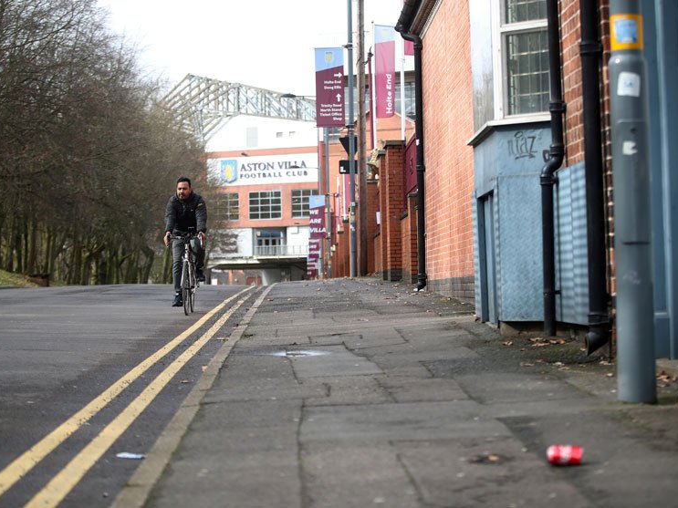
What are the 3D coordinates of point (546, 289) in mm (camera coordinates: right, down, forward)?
(1882, 323, 9485)

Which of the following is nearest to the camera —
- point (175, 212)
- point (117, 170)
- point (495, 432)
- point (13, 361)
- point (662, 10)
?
point (495, 432)

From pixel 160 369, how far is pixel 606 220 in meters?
3.77

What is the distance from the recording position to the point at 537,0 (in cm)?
1038

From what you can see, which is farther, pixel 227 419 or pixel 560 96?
pixel 560 96

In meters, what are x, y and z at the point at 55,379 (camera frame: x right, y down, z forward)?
(-2.17, 0.96, 7.96)

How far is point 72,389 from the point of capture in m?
7.48

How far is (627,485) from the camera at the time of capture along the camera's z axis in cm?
407

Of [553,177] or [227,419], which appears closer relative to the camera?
[227,419]

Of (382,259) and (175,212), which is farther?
(382,259)

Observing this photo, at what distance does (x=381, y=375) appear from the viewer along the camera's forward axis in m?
7.66

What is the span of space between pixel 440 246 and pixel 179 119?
142ft

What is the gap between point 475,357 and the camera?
846 centimetres

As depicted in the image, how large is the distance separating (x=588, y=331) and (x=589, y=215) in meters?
1.32

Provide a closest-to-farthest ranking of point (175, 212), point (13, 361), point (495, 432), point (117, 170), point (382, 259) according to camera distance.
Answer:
point (495, 432) < point (13, 361) < point (175, 212) < point (382, 259) < point (117, 170)

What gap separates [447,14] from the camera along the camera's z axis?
53.7 ft

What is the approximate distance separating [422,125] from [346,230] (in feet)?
111

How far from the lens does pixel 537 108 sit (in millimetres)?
10243

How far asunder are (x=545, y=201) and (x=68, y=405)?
186 inches

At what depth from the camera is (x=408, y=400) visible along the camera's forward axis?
6430mm

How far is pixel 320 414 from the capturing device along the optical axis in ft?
19.8

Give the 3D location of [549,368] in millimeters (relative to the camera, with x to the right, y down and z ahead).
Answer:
(1541, 840, 7630)

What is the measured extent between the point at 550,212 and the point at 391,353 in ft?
6.34
